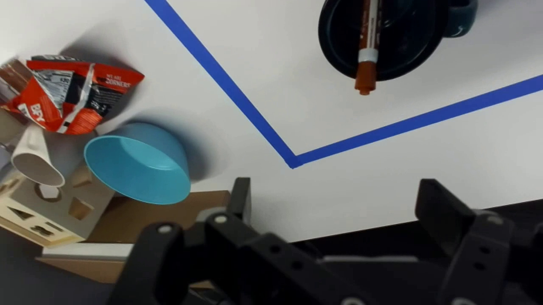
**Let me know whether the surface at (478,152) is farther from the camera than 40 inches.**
no

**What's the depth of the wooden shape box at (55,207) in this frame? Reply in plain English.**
It's 21.8 inches away.

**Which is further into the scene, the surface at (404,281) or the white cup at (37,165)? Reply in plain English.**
The white cup at (37,165), I'd say.

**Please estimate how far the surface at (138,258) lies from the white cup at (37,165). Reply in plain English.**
It's about 21.2 inches.

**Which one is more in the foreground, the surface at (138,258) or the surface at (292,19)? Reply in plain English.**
Pretty sure it's the surface at (138,258).

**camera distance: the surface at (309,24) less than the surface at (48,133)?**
yes

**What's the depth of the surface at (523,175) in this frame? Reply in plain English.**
It's about 18.9 inches away.

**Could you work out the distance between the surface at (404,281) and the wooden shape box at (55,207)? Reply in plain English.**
24.9 inches

